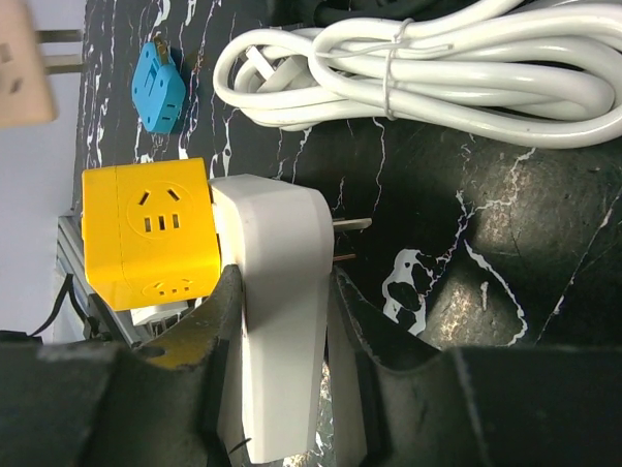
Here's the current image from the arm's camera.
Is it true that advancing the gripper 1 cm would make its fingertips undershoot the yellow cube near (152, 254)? yes
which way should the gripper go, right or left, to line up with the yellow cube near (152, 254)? left
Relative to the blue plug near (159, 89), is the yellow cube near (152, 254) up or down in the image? down
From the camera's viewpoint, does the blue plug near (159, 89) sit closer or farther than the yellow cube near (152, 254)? farther
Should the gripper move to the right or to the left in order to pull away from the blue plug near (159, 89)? right
